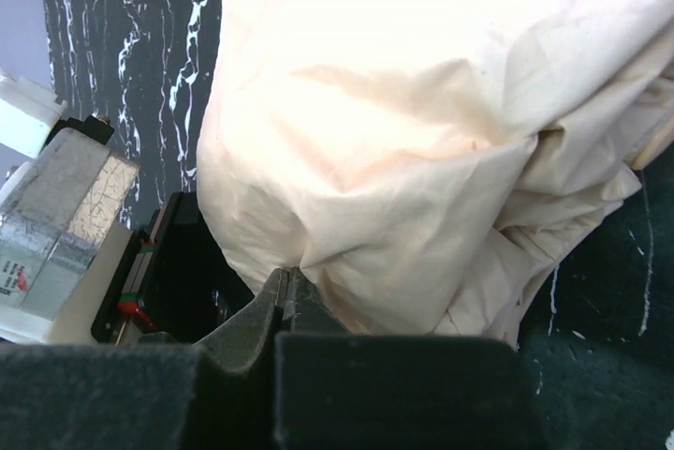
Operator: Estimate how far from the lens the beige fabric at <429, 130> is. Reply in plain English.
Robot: It's about 9.7 centimeters away.
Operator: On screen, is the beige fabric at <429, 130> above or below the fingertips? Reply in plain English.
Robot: The beige fabric at <429, 130> appears above the fingertips in the photo.
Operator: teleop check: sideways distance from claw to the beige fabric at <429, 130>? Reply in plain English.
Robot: Looks like 3.6 centimeters to the right.
